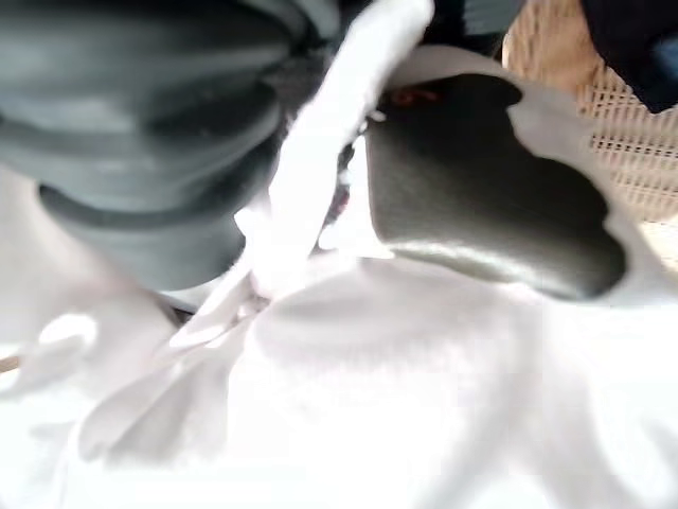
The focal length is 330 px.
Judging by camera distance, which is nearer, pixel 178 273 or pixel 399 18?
pixel 399 18

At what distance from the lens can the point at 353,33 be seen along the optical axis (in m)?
0.068

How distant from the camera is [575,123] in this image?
0.089 m

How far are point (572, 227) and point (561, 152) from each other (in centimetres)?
2.3

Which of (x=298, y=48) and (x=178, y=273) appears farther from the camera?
(x=178, y=273)

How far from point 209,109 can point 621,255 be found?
0.084 metres

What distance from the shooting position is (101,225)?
0.081 meters

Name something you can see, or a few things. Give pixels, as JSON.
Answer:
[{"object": "white cloth", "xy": [403, 391]}]

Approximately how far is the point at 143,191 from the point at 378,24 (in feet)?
0.196

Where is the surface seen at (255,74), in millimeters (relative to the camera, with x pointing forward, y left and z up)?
(62, 12, 36)

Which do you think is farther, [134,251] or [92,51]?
[134,251]

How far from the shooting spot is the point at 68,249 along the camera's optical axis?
125 mm

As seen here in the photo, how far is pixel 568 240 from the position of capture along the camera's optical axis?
6.8 cm

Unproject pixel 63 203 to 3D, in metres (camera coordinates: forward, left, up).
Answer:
(0.080, 0.062, 0.016)

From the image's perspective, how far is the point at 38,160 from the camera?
6.3cm

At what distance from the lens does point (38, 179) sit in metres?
0.068

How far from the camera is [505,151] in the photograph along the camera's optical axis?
79mm
